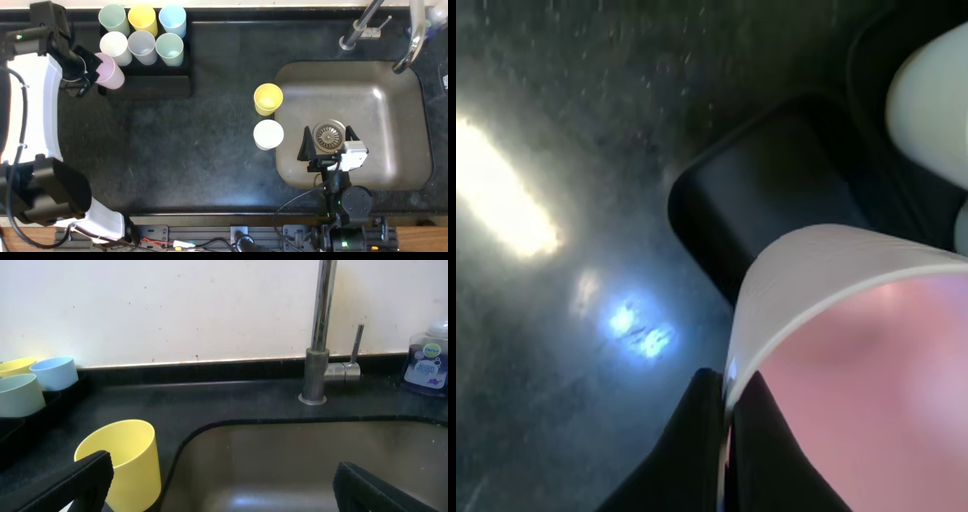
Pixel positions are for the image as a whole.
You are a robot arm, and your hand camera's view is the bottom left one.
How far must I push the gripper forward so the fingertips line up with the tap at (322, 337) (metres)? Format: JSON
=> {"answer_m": 0.29}
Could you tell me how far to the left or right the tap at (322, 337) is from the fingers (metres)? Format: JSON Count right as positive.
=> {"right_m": 0.15}
